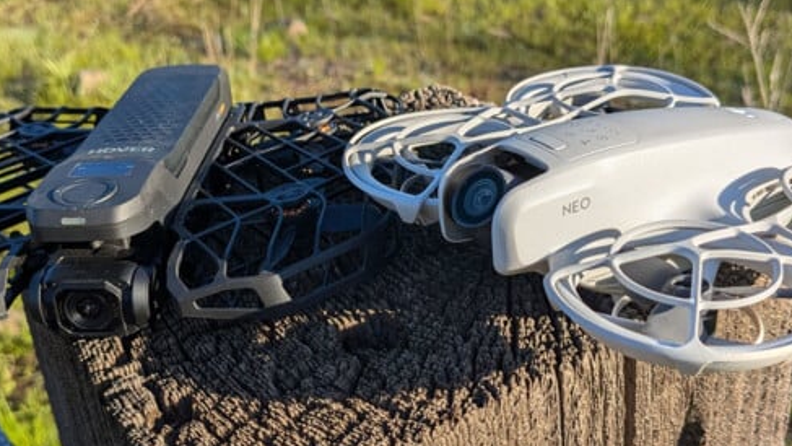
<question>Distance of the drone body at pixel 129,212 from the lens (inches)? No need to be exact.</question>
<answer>About 16 in.</answer>
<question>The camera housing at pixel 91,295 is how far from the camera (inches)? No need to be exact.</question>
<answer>About 16 in.</answer>
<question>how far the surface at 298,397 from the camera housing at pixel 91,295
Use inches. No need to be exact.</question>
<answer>About 3 in.</answer>
